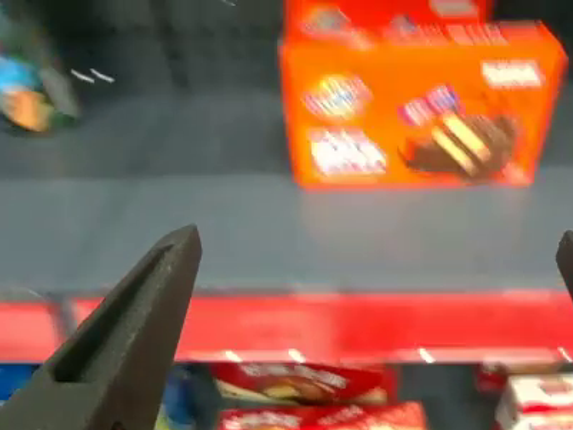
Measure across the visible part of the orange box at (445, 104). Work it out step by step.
Physical span ≈ 18.2 cm
Endpoints: (285, 106), (554, 103)
Span in pixels = √((554 − 285)² + (106 − 103)²) = 269 px
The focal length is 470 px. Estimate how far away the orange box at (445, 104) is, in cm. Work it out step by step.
Depth = focal length × physical span / span in pixels = 470 × 18.2 / 269 = 31.8 cm
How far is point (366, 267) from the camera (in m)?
0.296
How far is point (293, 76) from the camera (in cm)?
29.7
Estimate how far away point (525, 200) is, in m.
0.343
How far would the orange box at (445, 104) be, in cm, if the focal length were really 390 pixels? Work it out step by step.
Depth = focal length × physical span / span in pixels = 390 × 18.2 / 269 = 26.4 cm
